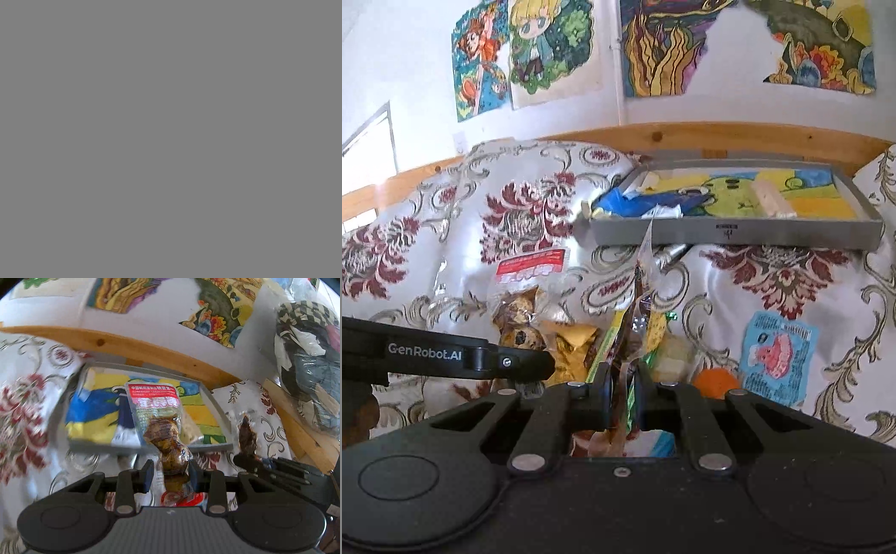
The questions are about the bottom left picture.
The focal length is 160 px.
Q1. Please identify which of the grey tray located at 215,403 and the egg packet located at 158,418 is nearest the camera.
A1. the egg packet

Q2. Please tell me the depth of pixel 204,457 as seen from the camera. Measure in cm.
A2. 31.3 centimetres

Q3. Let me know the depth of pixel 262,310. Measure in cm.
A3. 43.3 centimetres

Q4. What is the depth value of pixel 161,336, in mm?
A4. 439 millimetres

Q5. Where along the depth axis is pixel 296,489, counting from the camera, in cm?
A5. 10.9 centimetres

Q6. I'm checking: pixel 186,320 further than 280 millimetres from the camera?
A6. yes

